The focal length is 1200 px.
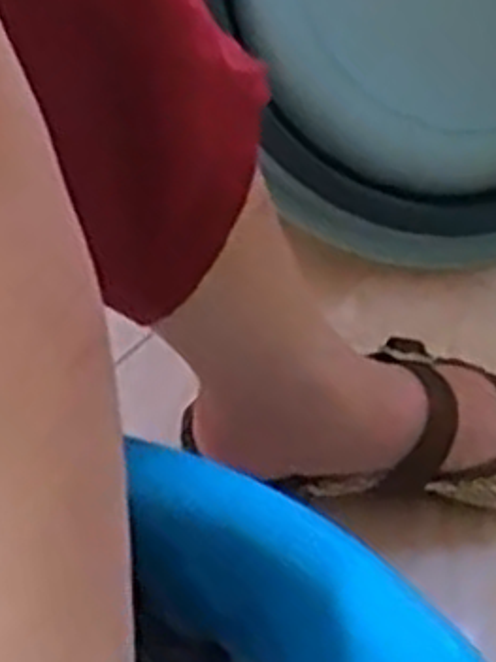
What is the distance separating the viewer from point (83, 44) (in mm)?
410

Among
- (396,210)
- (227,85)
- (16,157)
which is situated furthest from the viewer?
(396,210)

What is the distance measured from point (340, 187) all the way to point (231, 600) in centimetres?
34.9

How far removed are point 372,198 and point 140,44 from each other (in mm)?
386

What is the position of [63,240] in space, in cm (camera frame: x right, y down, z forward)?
(-4.9, -2.4, 32.7)

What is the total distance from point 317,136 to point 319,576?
1.187 feet

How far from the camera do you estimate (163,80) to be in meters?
0.426

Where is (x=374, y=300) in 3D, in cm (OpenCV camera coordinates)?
(8.3, -2.0, 79.7)

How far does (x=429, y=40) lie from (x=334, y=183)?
11.2 centimetres

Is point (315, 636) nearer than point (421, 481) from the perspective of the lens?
Yes

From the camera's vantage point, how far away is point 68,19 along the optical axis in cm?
40.2

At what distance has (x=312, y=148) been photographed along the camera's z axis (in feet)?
2.494

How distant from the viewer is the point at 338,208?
78.0 centimetres

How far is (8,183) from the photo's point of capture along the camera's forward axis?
311mm

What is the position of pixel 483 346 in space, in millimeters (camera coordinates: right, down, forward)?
(153, 10, 782)

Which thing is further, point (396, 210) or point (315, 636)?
point (396, 210)

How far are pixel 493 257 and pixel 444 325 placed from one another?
0.068 meters

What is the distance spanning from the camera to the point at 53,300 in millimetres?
322

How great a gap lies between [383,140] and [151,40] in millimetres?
367

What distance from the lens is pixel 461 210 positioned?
2.616 feet

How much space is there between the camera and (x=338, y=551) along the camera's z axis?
46.6 centimetres

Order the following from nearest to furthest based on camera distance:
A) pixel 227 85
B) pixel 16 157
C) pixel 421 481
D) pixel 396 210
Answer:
pixel 16 157 < pixel 227 85 < pixel 421 481 < pixel 396 210
